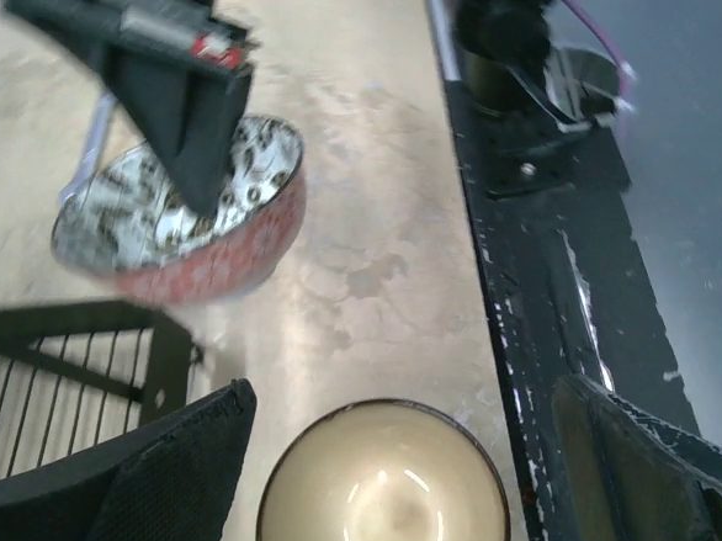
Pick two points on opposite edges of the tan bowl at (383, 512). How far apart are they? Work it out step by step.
Physical span ≈ 12.6 cm
Opposite edges: (264, 495), (504, 495)
Span in the image = 504 − 264 = 240 px
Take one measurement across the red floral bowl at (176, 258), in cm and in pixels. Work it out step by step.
Physical span ≈ 10.8 cm
Opposite edges: (55, 255), (306, 187)
Span in the image = √((306 − 55)² + (255 − 187)²) = 260 px
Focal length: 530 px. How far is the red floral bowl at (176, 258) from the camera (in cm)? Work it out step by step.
Depth = focal length × physical span ÷ span in the image = 530 × 10.8 ÷ 260 = 22.0 cm
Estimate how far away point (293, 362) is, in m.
0.373
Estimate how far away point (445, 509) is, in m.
0.316
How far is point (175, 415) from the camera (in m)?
0.113
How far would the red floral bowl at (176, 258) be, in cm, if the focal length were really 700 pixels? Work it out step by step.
Depth = focal length × physical span ÷ span in the image = 700 × 10.8 ÷ 260 = 29.1 cm
